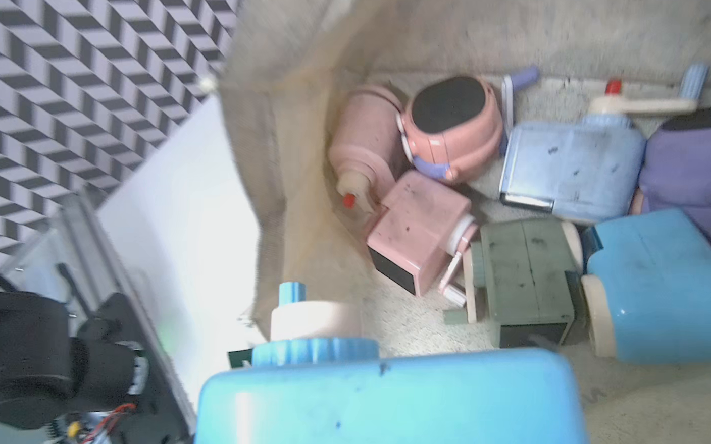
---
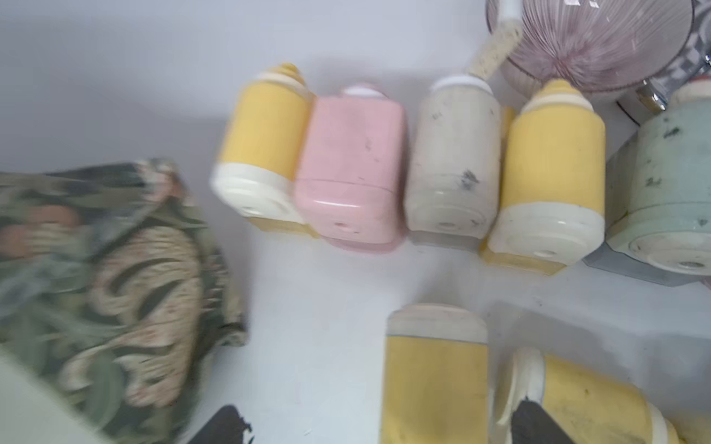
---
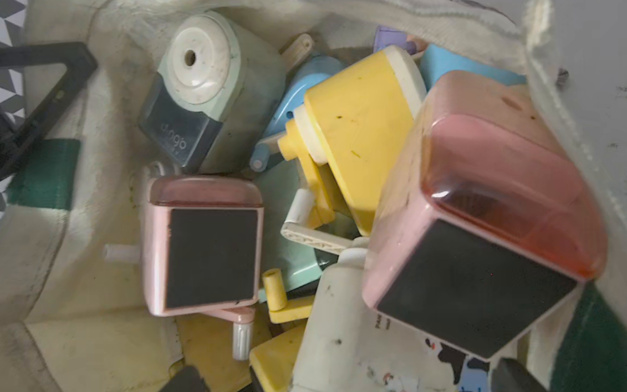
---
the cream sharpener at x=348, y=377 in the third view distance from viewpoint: 13.8cm
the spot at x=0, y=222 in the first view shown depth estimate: 44.2cm
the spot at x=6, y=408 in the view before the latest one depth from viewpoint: 12.3cm
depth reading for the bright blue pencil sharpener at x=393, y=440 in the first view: 6.1cm
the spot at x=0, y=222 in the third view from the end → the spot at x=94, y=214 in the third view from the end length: 12.5cm
